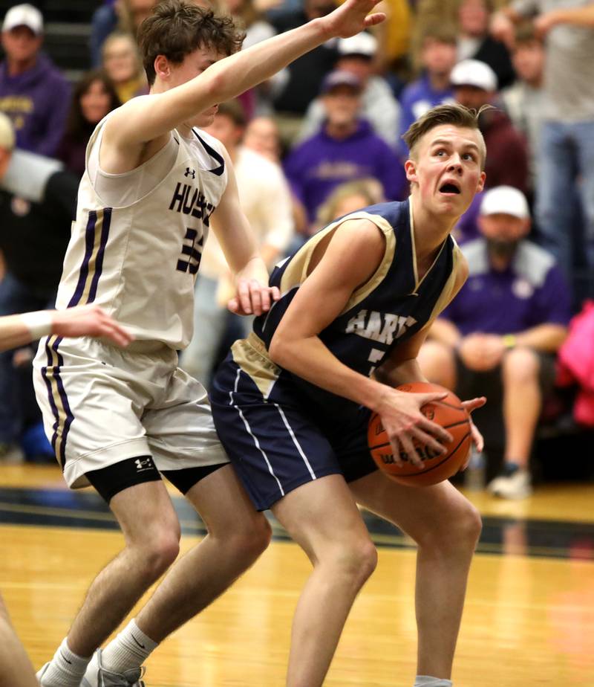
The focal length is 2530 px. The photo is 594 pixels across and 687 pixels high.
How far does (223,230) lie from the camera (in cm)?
833

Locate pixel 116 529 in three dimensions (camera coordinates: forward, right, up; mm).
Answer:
(13492, -963, -991)

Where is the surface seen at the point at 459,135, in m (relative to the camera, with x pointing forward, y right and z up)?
(7.53, 0.48, 0.62)

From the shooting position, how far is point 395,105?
20219 millimetres

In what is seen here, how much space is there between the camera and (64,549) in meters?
12.4

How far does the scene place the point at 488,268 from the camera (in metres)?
16.4

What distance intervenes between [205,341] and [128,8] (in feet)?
14.3

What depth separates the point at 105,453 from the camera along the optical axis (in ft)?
23.9

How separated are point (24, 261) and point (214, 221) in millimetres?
9149

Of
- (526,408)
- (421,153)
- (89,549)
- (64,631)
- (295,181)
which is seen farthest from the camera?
(295,181)

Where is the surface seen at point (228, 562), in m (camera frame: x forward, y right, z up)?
(7.79, -0.21, -0.67)

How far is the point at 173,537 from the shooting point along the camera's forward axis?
7230 millimetres

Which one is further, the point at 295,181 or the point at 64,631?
the point at 295,181

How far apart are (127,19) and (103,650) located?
13068mm

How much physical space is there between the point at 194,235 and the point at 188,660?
184cm

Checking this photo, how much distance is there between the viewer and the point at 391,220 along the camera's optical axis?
7.45 m

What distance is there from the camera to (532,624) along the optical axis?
32.9 feet

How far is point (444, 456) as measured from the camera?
23.5 feet

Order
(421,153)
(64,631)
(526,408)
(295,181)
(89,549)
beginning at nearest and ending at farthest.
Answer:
(421,153)
(64,631)
(89,549)
(526,408)
(295,181)

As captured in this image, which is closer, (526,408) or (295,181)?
(526,408)

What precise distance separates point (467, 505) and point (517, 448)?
814 centimetres

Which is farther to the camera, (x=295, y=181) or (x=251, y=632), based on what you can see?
(x=295, y=181)

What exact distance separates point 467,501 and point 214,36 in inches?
65.1
